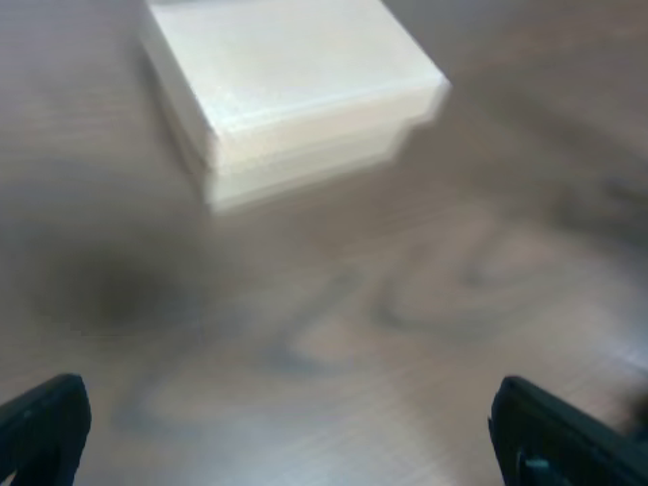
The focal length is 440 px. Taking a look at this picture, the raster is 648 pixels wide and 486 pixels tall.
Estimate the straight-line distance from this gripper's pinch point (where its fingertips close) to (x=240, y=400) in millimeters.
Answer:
230

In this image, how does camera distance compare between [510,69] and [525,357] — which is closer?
[525,357]

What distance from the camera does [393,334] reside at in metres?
0.360

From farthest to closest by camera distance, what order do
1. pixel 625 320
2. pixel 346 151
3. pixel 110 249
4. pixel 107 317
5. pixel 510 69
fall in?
pixel 510 69 → pixel 625 320 → pixel 346 151 → pixel 110 249 → pixel 107 317

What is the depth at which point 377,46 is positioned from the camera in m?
0.350

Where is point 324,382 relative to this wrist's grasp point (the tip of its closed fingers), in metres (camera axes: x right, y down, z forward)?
(0.009, 0.070, 0.233)

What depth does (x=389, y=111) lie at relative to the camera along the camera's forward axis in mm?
344

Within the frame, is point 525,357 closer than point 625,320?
Yes

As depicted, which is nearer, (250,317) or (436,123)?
(250,317)

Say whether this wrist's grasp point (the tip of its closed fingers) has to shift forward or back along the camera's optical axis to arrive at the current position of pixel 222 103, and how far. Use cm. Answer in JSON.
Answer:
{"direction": "forward", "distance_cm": 18.7}

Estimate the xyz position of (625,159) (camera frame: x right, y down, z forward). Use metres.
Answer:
(0.348, -0.096, 0.535)

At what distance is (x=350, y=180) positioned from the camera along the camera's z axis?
41.8cm

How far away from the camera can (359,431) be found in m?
0.319

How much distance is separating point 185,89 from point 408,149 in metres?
0.243

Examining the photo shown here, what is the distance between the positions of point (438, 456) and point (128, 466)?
215mm

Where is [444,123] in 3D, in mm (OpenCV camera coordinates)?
(129, -129, 486)

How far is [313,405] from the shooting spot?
0.318 m

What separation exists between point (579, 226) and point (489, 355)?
19.1cm

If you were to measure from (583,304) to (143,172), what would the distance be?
415 millimetres

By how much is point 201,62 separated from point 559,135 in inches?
16.56

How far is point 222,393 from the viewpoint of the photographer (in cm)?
30.4

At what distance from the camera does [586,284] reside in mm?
435

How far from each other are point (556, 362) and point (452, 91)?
30.7 cm

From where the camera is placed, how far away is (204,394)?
0.301m

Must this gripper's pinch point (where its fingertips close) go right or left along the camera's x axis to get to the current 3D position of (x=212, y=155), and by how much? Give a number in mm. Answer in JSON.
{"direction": "left", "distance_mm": 65}

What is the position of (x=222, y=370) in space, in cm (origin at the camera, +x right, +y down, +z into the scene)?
(-7.4, 9.2, 31.1)

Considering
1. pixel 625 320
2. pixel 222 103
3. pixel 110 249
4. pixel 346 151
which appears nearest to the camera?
pixel 222 103
